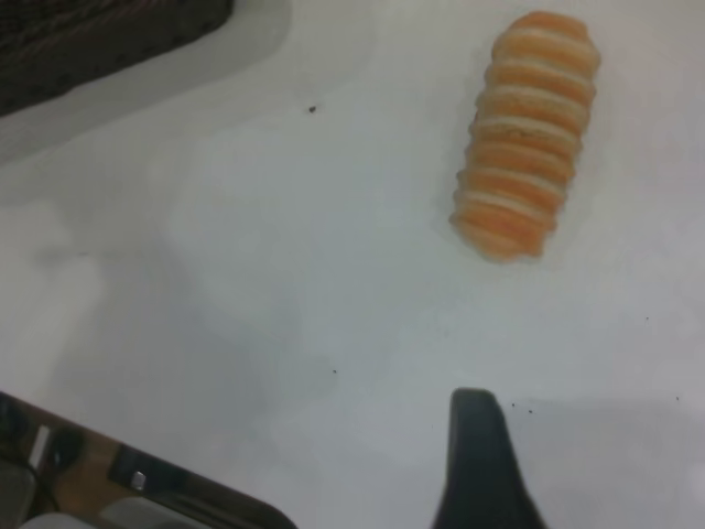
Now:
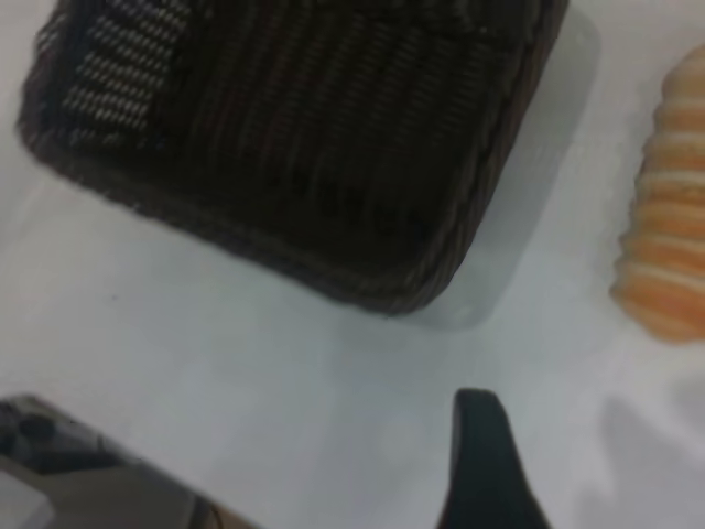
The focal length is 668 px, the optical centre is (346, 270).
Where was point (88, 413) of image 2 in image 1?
out of view
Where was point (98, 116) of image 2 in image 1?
out of view
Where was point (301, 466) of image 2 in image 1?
[170, 391]
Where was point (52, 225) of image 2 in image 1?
out of view
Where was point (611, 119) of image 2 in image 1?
[451, 79]
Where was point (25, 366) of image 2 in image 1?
out of view
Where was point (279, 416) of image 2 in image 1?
[148, 345]
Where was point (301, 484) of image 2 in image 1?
[170, 407]
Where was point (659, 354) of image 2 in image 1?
[487, 273]
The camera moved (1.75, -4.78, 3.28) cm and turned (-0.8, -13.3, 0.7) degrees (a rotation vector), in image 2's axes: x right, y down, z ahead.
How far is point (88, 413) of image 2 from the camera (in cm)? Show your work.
In image 1: out of view, so can't triangulate
Depth ≈ 48.0 cm
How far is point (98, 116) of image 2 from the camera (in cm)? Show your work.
In image 1: out of view, so can't triangulate
Depth ≈ 42.7 cm
